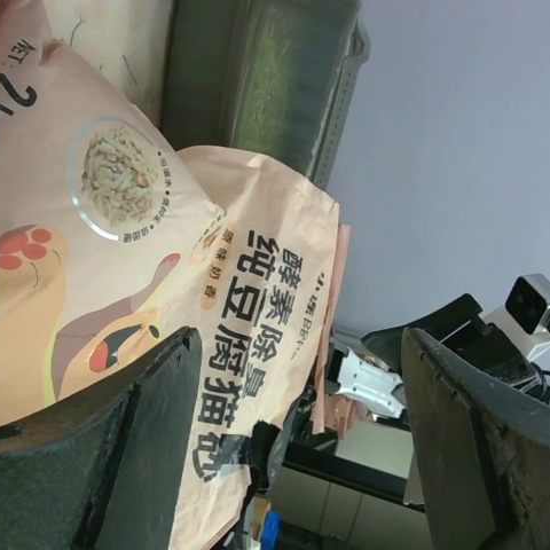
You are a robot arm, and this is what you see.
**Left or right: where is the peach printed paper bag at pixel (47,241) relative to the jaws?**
The peach printed paper bag at pixel (47,241)? left.

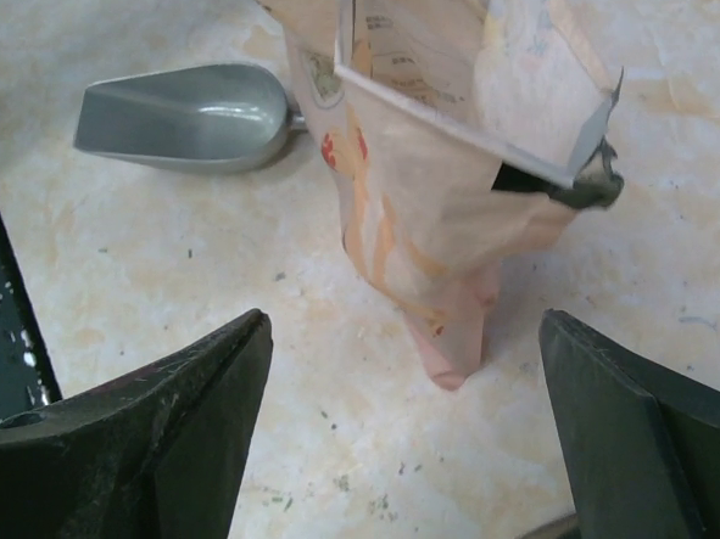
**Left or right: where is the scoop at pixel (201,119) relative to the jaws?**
The scoop at pixel (201,119)? left.

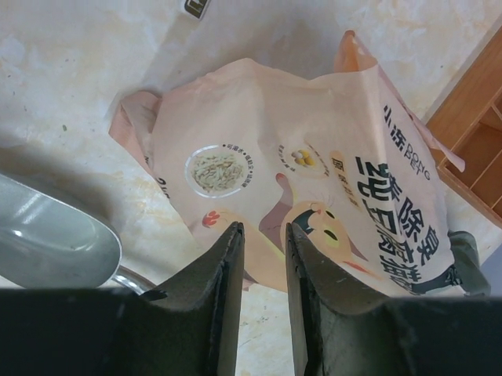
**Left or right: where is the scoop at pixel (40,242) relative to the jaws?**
The scoop at pixel (40,242)? left.

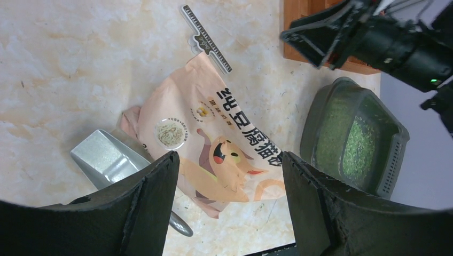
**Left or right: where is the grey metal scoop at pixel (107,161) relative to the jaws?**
The grey metal scoop at pixel (107,161)? left.

